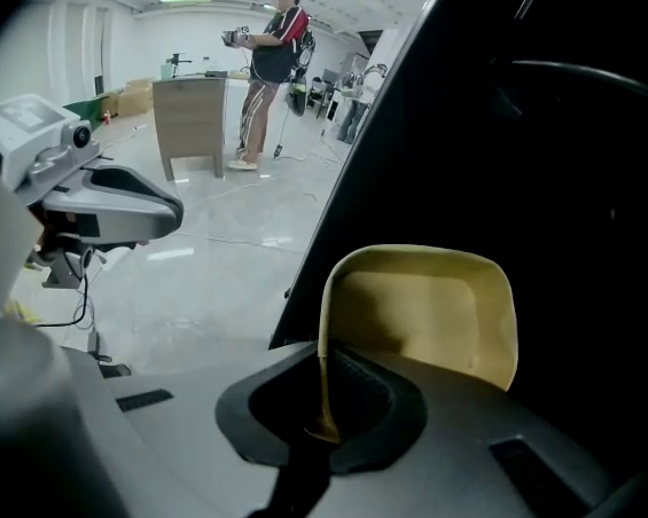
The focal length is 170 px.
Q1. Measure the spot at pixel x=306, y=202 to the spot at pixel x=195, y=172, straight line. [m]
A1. Roughly 1.02 meters in a straight line.

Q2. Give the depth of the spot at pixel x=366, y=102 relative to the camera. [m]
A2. It's about 2.54 meters away.

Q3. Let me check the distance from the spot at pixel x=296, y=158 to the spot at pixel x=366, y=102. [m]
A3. Straight line: 2.16 meters.

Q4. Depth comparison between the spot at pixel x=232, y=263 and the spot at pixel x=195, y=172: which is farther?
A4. The spot at pixel x=195, y=172 is further.

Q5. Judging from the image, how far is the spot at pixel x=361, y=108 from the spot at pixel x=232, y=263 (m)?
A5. The distance is about 3.53 meters.

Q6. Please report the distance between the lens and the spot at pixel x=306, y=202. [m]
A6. 1.43 meters, roughly.

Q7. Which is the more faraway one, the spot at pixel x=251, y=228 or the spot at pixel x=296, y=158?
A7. Looks like the spot at pixel x=296, y=158.

